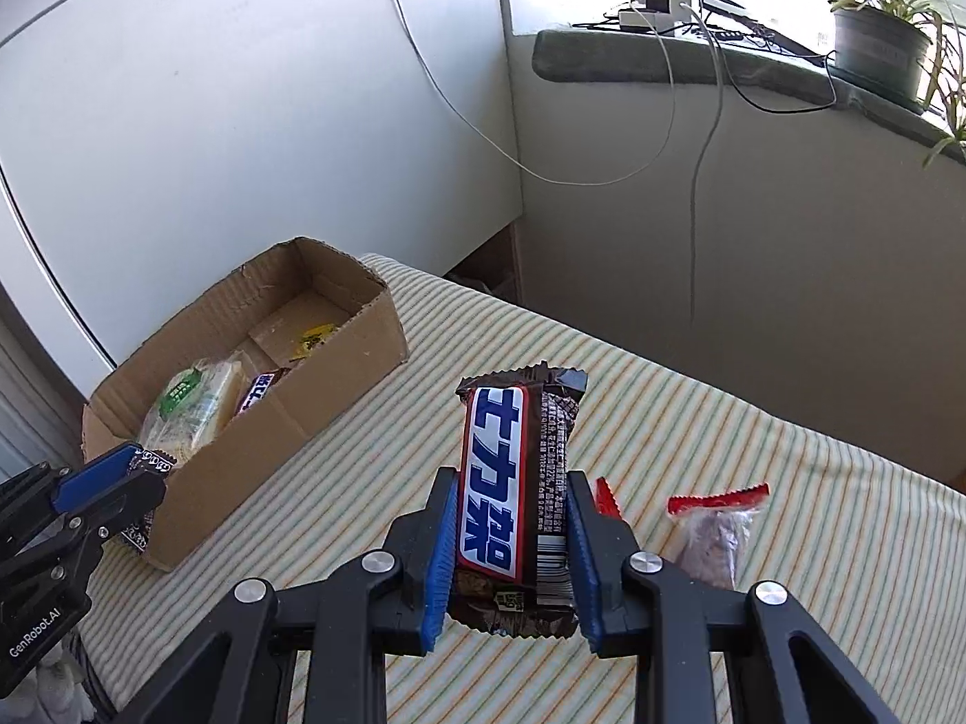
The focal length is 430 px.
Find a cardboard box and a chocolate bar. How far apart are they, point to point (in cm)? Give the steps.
Cardboard box: pixel (255, 314), depth ~ 34.4 cm
Chocolate bar: pixel (511, 584), depth ~ 9.6 cm
Gap in the image plane ~ 25.7 cm
Depth gap = 34.4 - 9.6 = 24.8 cm
Total distance = sqrt(gap in the image plane**2 + depth gap**2) = sqrt(25.7**2 + 24.8**2) = 35.7 cm
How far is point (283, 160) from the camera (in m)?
0.329
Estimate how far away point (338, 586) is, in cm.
6.9
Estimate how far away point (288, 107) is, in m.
0.303
